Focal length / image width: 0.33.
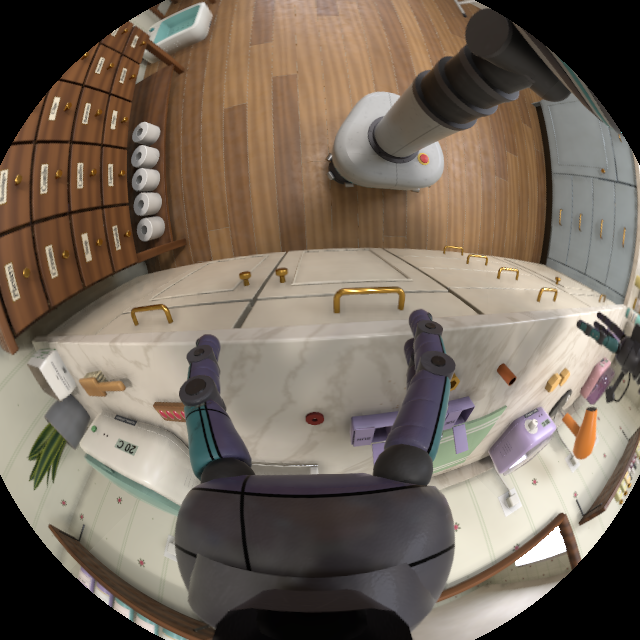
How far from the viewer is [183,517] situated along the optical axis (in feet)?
0.069

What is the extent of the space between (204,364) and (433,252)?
3.031 ft

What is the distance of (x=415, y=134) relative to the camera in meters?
0.332

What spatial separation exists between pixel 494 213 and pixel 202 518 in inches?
56.19

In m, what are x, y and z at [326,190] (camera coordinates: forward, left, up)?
(0.812, -0.028, 0.561)

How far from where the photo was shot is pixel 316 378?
23.9 centimetres

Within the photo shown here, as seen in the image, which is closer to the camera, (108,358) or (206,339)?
(206,339)

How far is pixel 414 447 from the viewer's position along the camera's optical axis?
1.33 inches

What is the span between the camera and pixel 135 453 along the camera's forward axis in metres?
0.235

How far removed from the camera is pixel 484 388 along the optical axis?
271 mm

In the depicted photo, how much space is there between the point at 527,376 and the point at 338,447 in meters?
0.400

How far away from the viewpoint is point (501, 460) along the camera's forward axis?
347mm

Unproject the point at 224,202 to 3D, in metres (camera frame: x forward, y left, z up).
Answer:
(0.812, 0.437, 0.538)

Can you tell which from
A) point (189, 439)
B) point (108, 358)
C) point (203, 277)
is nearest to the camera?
point (189, 439)

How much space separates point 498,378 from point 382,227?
0.817 meters

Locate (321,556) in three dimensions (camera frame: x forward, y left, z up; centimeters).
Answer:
(1.5, 0.0, -3.0)

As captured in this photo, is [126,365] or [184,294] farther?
[184,294]

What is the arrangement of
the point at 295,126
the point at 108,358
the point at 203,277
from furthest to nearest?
the point at 295,126, the point at 203,277, the point at 108,358

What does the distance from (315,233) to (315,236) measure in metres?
0.014

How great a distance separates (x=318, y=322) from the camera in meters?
0.290

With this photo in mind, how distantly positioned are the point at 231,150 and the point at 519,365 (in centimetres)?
121.1

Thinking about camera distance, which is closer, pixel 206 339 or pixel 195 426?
pixel 195 426

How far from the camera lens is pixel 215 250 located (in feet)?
3.007
